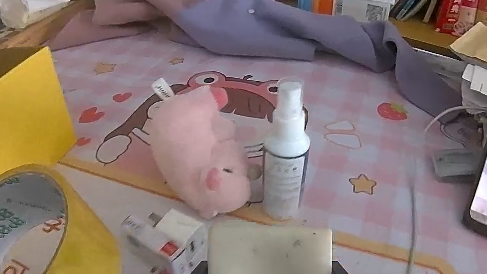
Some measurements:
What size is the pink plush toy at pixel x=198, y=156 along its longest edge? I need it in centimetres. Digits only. 10.1
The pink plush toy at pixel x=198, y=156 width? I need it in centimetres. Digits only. 6.6
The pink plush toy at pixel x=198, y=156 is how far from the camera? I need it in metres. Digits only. 0.275
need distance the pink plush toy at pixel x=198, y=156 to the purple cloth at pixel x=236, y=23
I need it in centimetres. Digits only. 28.5
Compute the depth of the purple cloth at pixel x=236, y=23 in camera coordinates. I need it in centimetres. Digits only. 47.9
